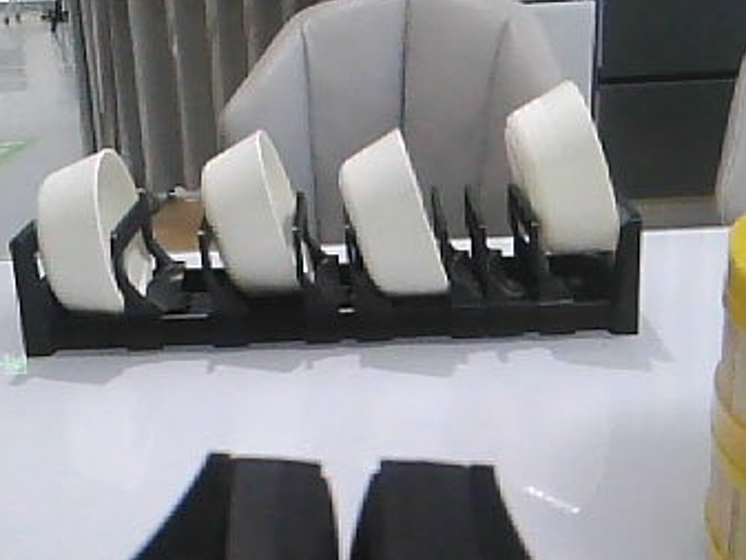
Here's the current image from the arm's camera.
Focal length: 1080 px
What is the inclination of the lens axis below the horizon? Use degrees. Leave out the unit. 18
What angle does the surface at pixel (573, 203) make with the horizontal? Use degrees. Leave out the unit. 85
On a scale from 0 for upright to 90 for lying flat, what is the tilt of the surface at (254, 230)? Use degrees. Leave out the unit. 8
